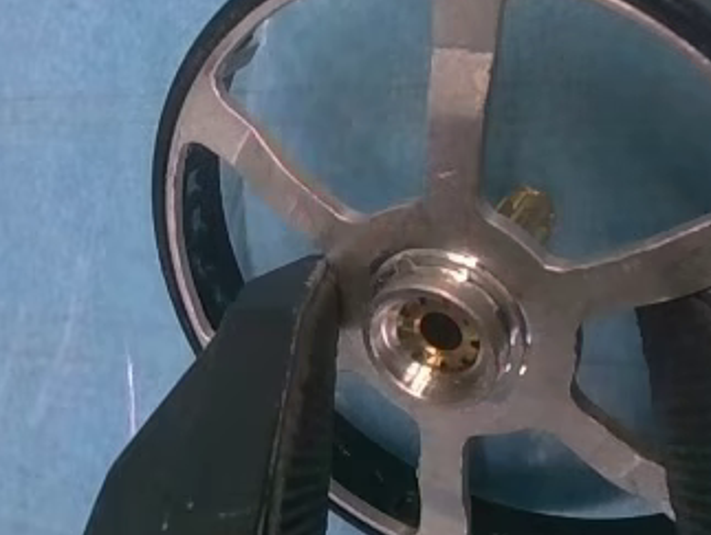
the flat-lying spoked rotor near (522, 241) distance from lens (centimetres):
9.2
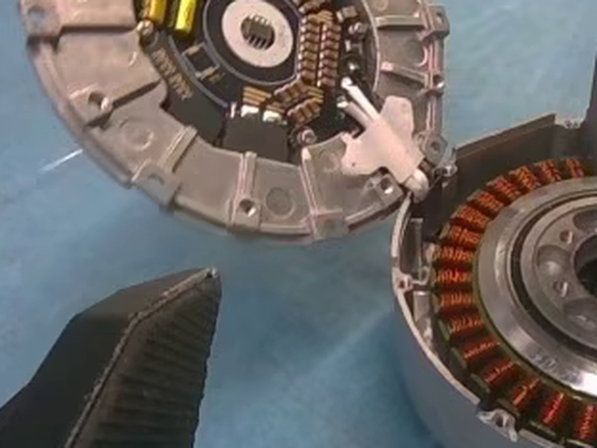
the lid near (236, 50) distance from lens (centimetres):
16.1
